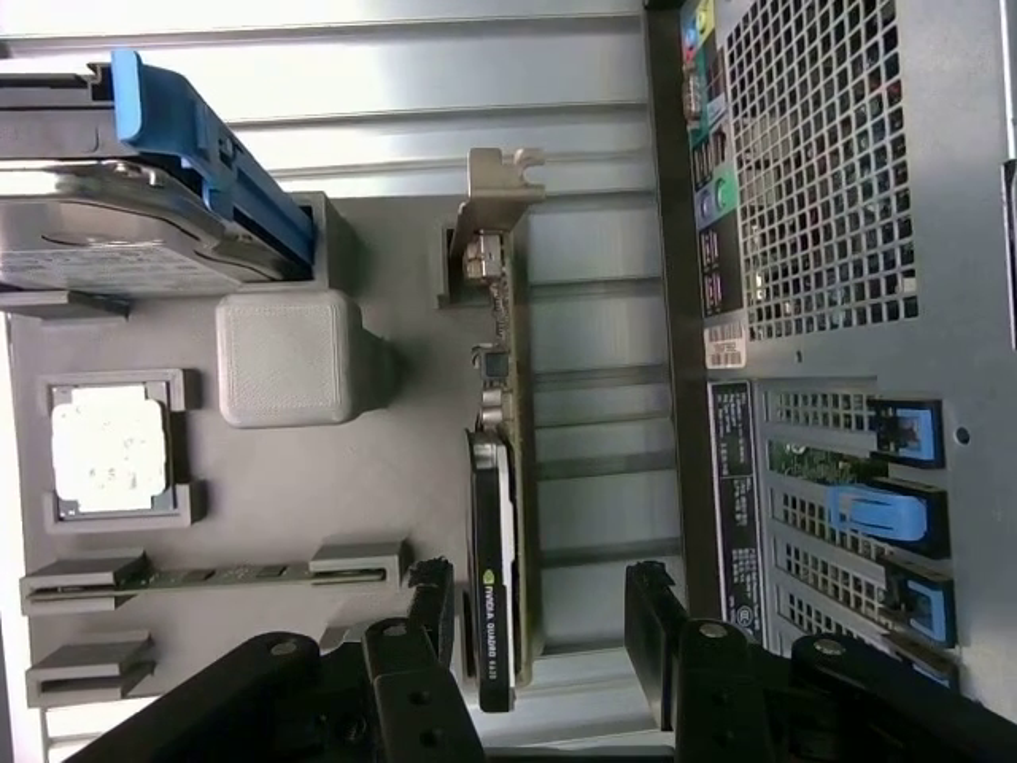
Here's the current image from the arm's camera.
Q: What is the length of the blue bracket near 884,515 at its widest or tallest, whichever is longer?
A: roughly 1.0 in
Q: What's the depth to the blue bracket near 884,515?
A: roughly 5.9 in
